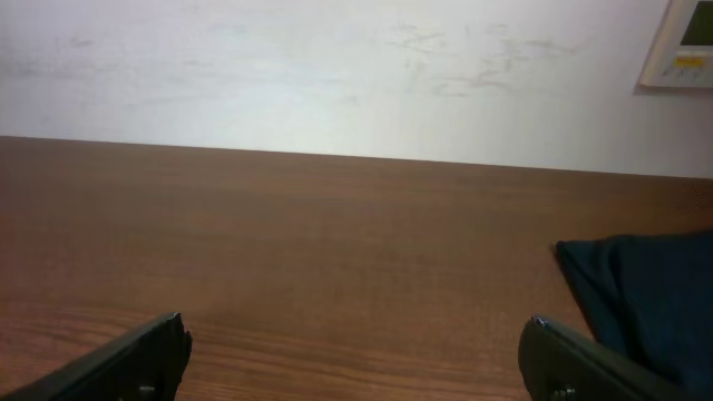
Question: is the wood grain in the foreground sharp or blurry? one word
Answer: sharp

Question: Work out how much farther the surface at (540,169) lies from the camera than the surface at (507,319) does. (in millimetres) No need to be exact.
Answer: 275

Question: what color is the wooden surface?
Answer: brown

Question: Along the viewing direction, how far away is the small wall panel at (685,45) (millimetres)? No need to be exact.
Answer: 490

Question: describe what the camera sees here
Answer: Two black gripper fingers over a mostly bare wooden tabletop with a dark folded cloth at the right, and a pale wall behind with part of a control panel in the top right corner.

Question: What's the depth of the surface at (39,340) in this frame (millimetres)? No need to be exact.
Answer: 294

